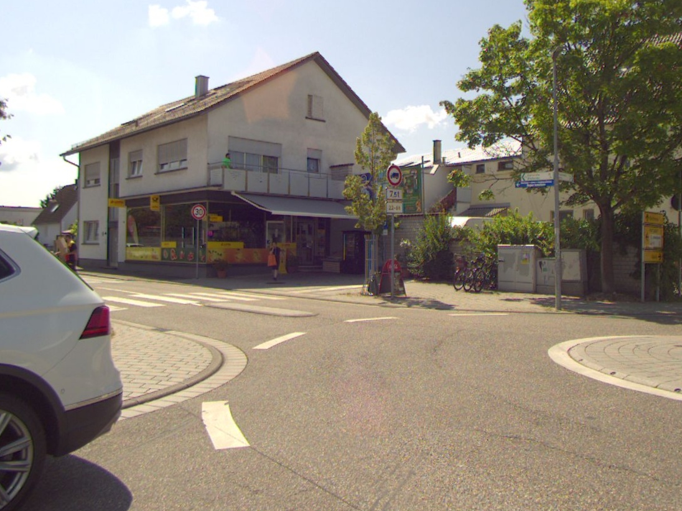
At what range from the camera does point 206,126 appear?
25.8m

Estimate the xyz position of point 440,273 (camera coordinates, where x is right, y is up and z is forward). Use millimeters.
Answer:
(3917, -678, 24322)

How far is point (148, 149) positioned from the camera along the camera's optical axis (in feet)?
97.0

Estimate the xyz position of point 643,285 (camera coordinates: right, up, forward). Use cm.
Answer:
(917, -88, 1873)

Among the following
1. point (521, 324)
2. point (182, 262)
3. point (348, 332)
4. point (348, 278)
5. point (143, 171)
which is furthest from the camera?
point (143, 171)

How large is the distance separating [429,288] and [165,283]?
8812 mm

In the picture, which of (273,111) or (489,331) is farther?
(273,111)

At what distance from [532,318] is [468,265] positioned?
28.2 feet

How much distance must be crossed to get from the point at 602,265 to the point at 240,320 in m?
11.9

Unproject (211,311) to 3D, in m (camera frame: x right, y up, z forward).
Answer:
(-2.70, -1.13, 12.85)

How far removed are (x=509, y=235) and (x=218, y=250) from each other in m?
12.3

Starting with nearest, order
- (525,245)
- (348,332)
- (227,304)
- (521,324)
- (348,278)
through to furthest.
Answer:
(348,332) < (521,324) < (227,304) < (525,245) < (348,278)

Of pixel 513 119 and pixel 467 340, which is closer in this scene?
pixel 467 340

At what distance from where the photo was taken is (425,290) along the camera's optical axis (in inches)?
739

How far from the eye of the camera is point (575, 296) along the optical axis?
674 inches

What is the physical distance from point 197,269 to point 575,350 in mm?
20252

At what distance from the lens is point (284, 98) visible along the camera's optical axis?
28627mm

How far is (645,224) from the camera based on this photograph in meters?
18.0

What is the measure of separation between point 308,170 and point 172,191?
659cm

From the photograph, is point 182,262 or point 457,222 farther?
point 182,262

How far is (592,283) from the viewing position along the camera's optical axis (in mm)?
20003

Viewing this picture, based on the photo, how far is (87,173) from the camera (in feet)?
119

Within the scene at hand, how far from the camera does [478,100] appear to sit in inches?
722
